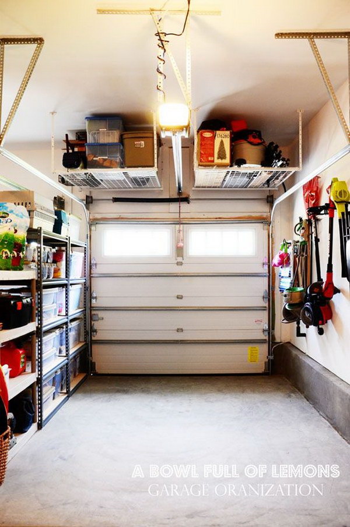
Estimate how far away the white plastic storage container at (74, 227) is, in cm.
458.2
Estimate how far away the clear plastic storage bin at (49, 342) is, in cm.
366.0
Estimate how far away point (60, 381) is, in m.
4.01
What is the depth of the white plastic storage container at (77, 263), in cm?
461.3
